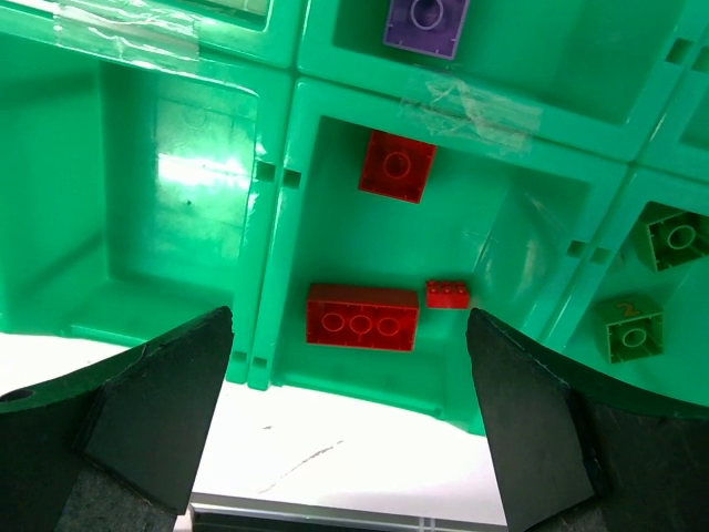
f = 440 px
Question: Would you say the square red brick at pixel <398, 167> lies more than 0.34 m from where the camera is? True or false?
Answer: False.

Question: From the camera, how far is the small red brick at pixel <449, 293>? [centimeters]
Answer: 25 cm.

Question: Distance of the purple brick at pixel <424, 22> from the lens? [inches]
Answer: 7 in.

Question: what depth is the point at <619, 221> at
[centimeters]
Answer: 16 cm.

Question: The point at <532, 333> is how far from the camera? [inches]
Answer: 7 in.

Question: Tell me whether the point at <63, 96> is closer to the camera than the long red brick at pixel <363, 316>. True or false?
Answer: True.

